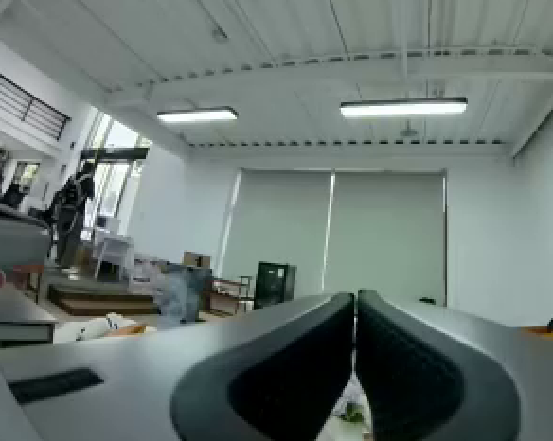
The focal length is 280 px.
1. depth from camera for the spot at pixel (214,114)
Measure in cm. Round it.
300 centimeters
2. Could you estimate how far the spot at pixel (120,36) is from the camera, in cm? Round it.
252 centimeters
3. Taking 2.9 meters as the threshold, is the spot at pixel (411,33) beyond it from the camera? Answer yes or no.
No
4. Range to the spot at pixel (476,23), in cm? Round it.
134 centimeters
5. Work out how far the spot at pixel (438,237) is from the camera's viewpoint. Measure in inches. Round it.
127 inches
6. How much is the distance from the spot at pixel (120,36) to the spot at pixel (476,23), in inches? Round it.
129 inches
